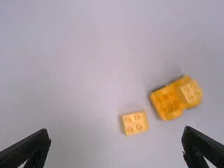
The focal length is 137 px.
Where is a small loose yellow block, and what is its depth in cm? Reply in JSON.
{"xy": [134, 122], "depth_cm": 22.4}
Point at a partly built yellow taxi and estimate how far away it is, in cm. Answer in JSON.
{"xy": [168, 101], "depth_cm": 24.2}
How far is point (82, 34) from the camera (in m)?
0.255
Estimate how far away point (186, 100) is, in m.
0.234
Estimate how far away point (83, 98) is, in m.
0.232
